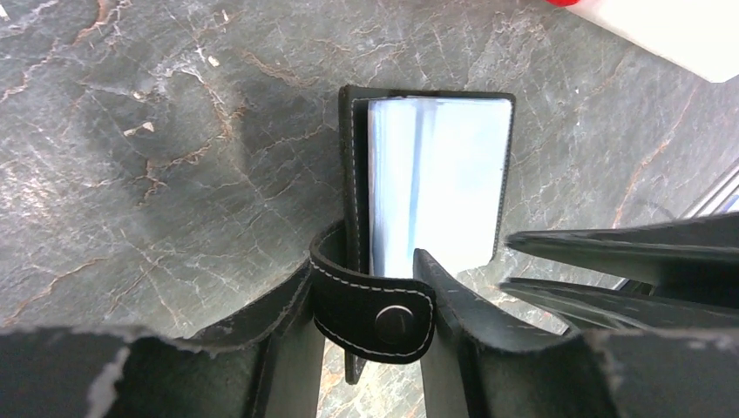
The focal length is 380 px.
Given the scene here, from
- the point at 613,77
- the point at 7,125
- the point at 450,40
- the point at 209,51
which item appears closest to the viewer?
the point at 7,125

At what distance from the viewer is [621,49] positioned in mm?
274

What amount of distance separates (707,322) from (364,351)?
105 mm

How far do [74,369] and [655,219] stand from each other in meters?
0.495

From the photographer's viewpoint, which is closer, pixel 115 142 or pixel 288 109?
pixel 115 142

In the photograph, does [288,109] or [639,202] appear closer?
[288,109]

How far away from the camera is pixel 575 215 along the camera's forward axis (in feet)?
0.989

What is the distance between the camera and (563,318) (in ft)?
0.515

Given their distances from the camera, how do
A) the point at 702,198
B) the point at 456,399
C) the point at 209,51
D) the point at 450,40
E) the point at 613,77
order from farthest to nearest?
1. the point at 702,198
2. the point at 613,77
3. the point at 450,40
4. the point at 209,51
5. the point at 456,399

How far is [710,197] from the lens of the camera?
489 millimetres

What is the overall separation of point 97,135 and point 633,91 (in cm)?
35.7

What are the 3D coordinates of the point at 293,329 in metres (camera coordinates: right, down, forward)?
(-0.018, 0.026, 0.080)

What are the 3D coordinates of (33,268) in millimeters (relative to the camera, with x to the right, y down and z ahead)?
(-109, 19, 119)

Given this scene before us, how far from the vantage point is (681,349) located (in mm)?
33

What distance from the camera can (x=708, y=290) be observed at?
14.7cm

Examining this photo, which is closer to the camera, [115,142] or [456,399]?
[456,399]

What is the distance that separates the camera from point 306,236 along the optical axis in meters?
0.170

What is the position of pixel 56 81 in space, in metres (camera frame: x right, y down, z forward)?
(-0.094, -0.038, 0.110)

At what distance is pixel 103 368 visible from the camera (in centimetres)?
3.2

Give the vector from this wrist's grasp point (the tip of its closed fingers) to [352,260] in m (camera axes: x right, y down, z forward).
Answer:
(-0.008, 0.002, 0.007)

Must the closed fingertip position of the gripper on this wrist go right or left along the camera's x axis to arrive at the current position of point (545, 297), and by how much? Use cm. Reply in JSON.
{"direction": "right", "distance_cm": 6.5}

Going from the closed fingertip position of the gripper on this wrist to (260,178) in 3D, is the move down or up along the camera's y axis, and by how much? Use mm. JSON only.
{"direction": "up", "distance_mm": 31}

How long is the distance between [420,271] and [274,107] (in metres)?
0.084

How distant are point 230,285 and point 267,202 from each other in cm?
3.8

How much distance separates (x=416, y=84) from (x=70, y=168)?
0.141 meters

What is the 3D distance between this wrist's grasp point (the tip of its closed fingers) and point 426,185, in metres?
0.045

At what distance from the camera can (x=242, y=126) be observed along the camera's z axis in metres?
0.143
